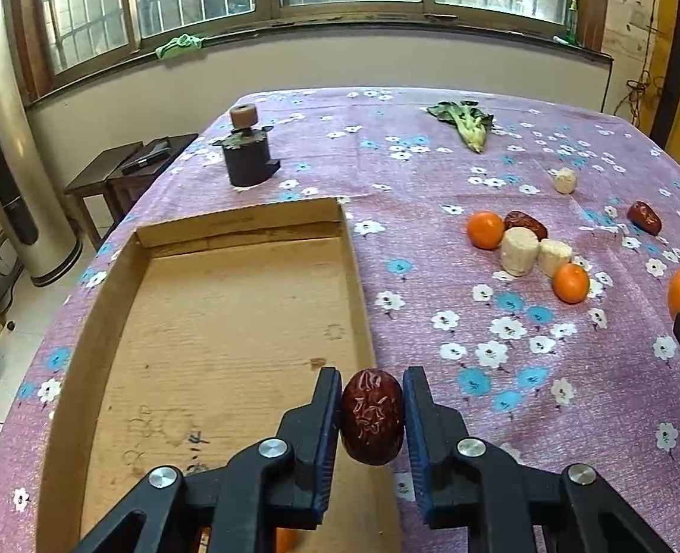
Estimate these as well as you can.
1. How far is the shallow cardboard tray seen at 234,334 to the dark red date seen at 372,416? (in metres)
About 0.179 metres apart.
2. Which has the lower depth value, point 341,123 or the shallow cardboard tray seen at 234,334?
It's the shallow cardboard tray seen at 234,334.
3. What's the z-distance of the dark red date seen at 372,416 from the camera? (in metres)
Roughly 0.103 metres.
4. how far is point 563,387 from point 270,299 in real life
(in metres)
~0.226 metres
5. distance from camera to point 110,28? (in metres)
Close to 1.234 metres.
